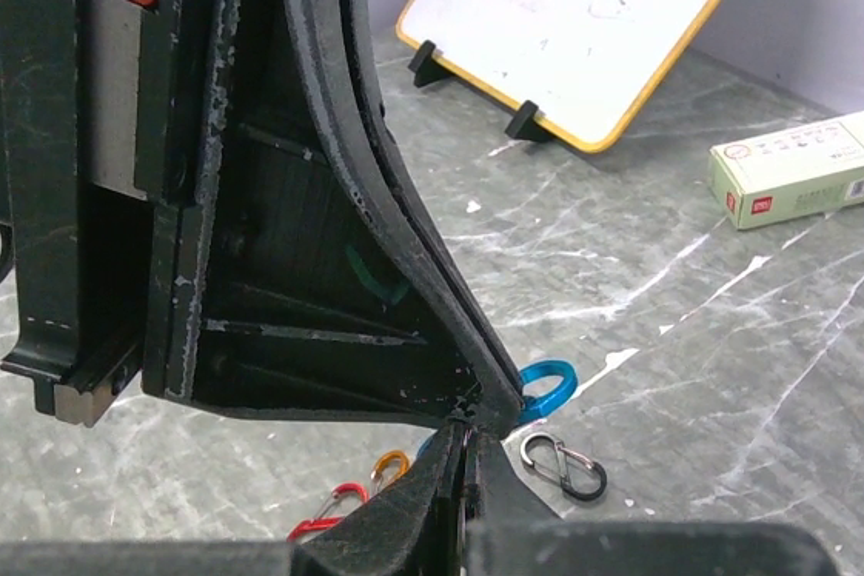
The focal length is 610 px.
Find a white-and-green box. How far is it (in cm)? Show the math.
Position in the image: (847, 160)
Endpoints: (802, 127), (822, 211)
Apparent span = sqrt((822 - 802)^2 + (211 - 127)^2) = 86 px
Real span: about 5.9 cm
Distance from the camera = focal length * real span / apparent span = 610 * 5.9 / 86 = 41.8 cm
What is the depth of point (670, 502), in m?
0.306
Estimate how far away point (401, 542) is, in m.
0.078
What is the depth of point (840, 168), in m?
0.383
